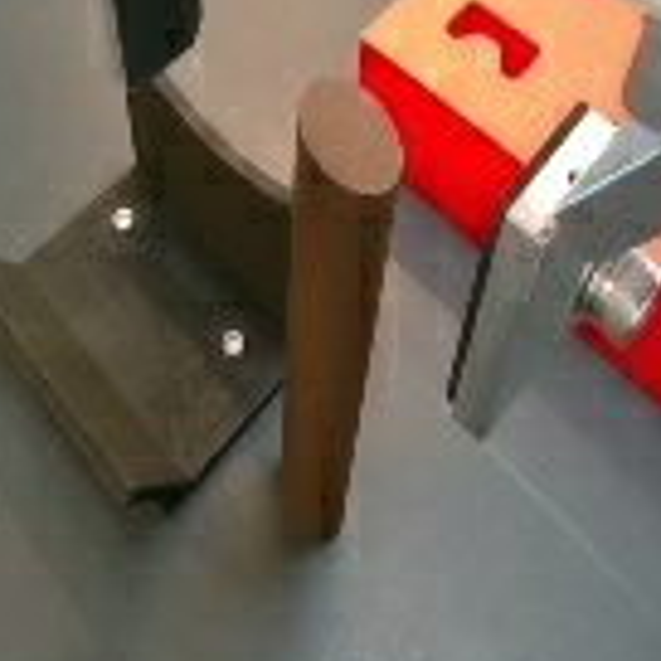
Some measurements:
How far does the camera sit from pixel column 619, row 449? -> Somewhere near 13.1 inches.
What's the difference between how far pixel column 260, row 26 is and how far pixel column 396, row 240 is from the camera? -> 2.5 inches more distance.
Say the depth of pixel column 226, row 425. -> Roughly 12.4 inches from the viewpoint.
Work out how far pixel column 182, row 226 is from the camera's viewpoint. -> About 14.2 inches from the camera.
How far apart, point to point, are pixel column 138, row 337 and pixel column 575, row 478? -> About 7.6 inches, straight-line.
I want to know how far pixel column 182, row 226 is from pixel column 260, row 26. -> I get 5.0 inches.
If I'm looking through this camera, how far away is pixel column 138, row 337? -> Close to 13.0 inches.
